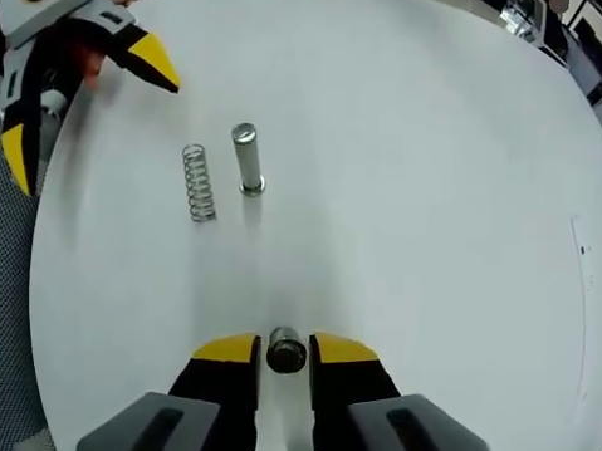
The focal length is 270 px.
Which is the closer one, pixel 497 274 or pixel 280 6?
pixel 497 274

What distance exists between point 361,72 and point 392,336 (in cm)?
22.6

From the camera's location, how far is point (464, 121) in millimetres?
218

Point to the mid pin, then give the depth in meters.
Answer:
[284, 353], 0.113 meters

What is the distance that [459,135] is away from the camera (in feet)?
0.69

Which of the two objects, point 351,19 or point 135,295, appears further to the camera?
point 351,19

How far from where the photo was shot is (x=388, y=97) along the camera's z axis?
21.3cm

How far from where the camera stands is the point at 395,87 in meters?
0.22

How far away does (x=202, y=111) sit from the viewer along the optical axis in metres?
0.19

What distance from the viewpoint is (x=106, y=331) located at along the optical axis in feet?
0.43

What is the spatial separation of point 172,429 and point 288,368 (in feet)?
0.25

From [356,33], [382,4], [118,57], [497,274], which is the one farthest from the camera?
[382,4]

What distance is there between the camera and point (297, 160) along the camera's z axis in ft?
0.60

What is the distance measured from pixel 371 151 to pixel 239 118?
4.08 inches

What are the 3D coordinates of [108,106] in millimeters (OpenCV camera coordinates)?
(-181, -115, 187)

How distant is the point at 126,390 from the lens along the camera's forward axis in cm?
12.1

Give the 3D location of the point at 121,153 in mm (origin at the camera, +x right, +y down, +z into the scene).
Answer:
(-142, -58, 172)

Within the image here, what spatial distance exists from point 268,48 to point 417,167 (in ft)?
0.59
